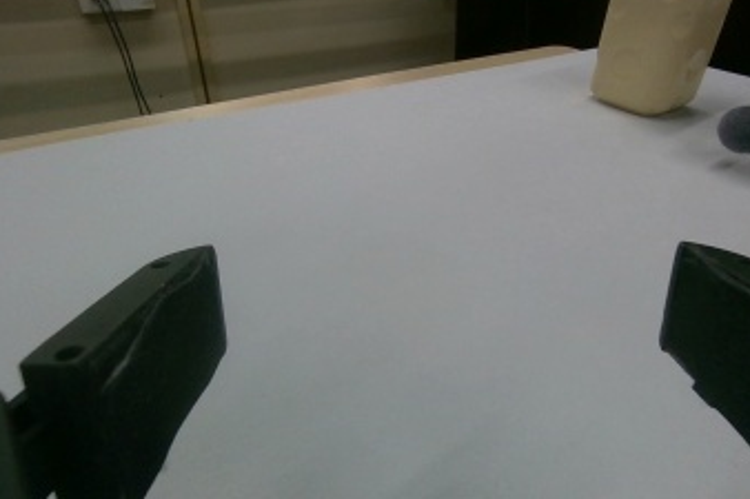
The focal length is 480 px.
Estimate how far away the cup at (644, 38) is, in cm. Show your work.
Real span ≈ 9.3 cm
Edge pixels: (605, 28), (708, 55)
Span in pixels = √((708 - 605)² + (55 - 28)²) = 106 px
Depth = focal length × real span / span in pixels = 480 × 9.3 / 106 = 42.1 cm
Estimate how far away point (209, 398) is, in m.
0.186
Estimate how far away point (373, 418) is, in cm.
18.1
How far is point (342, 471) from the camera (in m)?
0.163
